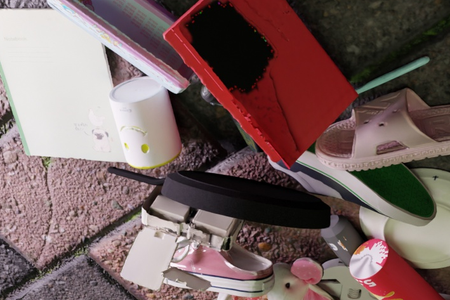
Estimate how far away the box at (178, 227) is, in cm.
83.8
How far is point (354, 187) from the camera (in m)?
0.750
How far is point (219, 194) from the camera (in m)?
0.788
